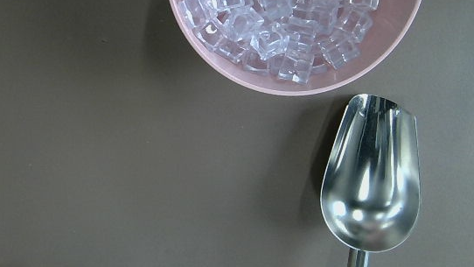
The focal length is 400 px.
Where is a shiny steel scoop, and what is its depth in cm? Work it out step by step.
Location: (370, 192)
Edge pixels: (321, 195), (419, 195)
Size in pixels = 419 - 321 = 98 px
Actual size ≈ 9.6 cm
Distance = focal length * actual size / size in pixels = 400 * 9.6 / 98 = 39.2 cm
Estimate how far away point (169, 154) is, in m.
0.421
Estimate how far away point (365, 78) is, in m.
0.413
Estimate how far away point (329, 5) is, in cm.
35.2
